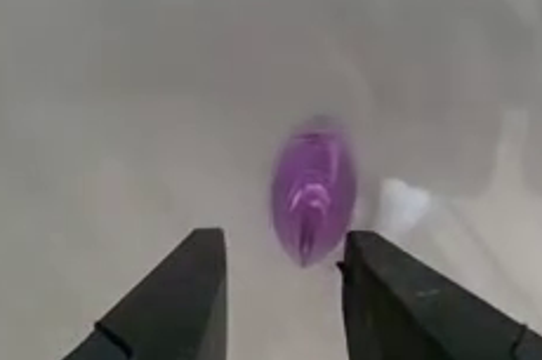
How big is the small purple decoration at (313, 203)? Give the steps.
Actual size ≈ 2.5 cm
Opposite edges: (313, 128), (313, 264)
Apparent size = 264 − 128 = 136 px
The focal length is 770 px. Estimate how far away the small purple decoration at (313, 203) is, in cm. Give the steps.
Depth = focal length × actual size / apparent size = 770 × 2.5 / 136 = 14.2 cm
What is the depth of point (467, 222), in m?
0.137
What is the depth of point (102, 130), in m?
0.142
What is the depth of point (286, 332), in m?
0.149
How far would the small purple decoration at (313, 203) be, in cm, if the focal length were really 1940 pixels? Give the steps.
Depth = focal length × actual size / apparent size = 1940 × 2.5 / 136 = 35.7 cm
